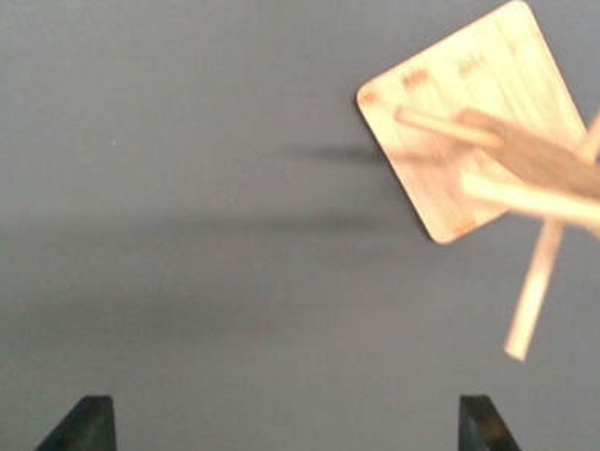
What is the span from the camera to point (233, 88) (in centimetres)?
50.9

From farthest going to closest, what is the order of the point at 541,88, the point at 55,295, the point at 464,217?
1. the point at 55,295
2. the point at 464,217
3. the point at 541,88

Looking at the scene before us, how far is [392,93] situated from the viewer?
49.6cm

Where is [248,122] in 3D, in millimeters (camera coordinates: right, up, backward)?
(-45, 91, -517)

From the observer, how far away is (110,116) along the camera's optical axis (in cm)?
52.2

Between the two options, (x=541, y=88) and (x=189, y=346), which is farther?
(x=189, y=346)

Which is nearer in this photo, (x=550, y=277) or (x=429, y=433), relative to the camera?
(x=550, y=277)

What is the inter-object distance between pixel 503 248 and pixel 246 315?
24.8 cm

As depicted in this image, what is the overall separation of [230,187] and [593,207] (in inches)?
14.61

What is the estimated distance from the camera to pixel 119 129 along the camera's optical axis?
1.723 ft

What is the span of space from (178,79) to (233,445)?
1.208ft

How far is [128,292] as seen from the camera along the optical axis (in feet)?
1.865

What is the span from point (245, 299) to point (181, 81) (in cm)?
21.0

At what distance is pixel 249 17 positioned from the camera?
0.492m

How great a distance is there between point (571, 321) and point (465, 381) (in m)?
0.117

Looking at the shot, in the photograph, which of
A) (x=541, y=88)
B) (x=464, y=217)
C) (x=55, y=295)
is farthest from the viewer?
(x=55, y=295)

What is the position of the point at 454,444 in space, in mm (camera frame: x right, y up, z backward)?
(157, -221, -595)

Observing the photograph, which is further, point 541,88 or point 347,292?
point 347,292

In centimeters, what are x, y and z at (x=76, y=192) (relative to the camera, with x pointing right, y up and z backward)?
(-20.5, 3.1, -54.4)

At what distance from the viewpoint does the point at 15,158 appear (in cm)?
53.8

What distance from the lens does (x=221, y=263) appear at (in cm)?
55.5

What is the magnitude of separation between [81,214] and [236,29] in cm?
22.3

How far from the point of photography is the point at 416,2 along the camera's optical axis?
0.480 m
